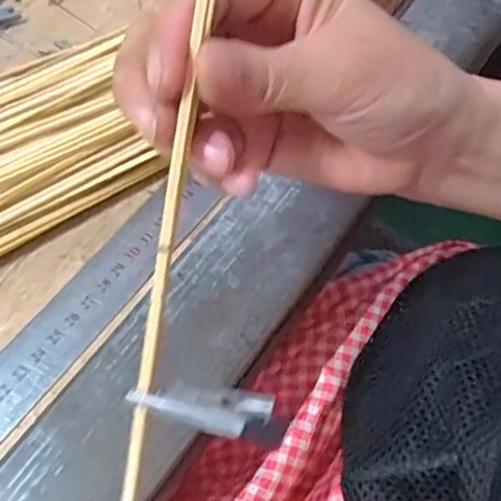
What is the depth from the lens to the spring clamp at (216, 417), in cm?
18.3
